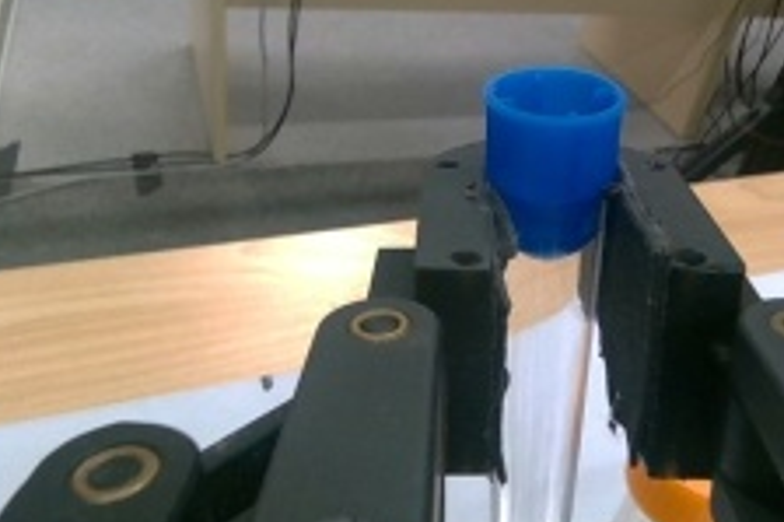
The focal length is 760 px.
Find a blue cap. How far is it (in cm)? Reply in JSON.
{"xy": [554, 152], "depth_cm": 9.4}
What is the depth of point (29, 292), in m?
0.319
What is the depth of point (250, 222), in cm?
142.2
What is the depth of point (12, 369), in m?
0.285
